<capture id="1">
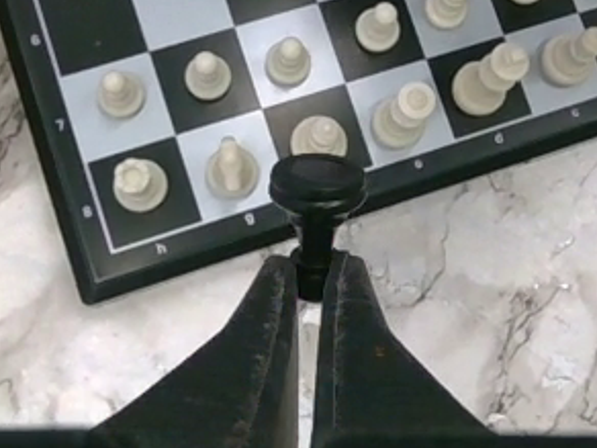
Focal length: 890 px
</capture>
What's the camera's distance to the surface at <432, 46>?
The surface at <432, 46> sits about 32.2 centimeters away.

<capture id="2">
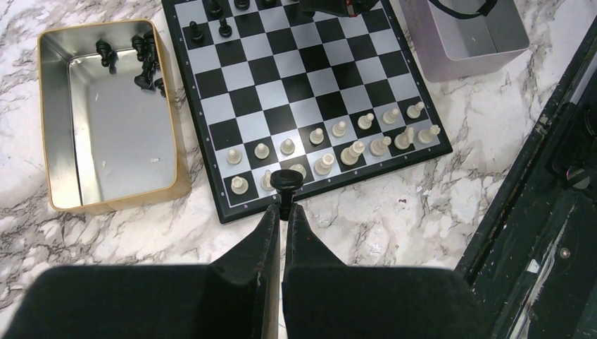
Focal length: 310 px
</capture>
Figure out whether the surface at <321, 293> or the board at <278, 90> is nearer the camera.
The surface at <321, 293> is the nearer one.

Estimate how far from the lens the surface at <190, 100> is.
34.5 centimeters.

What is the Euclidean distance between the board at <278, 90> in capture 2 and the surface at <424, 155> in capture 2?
Approximately 18.8 centimeters.

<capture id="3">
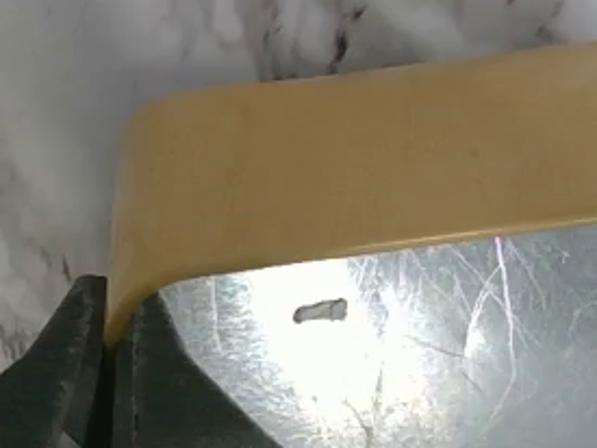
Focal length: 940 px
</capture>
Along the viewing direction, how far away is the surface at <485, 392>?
20.2 centimeters.

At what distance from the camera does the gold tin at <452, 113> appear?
Close to 13.9 centimeters.

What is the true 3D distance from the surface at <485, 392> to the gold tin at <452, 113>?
approx 8.2 centimeters

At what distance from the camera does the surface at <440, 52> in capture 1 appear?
The camera is 32.2 centimeters from the surface at <440, 52> in capture 1.

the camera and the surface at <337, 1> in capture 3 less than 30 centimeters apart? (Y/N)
Y

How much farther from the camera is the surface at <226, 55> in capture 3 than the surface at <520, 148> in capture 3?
Something like 4.6 centimeters.

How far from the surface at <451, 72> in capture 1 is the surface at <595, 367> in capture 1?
12.4 centimeters

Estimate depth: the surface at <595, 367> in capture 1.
Close to 33.2 centimeters.

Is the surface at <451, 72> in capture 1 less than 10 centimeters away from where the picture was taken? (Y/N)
N

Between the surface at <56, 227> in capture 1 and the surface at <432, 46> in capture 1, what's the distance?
15.1 centimeters

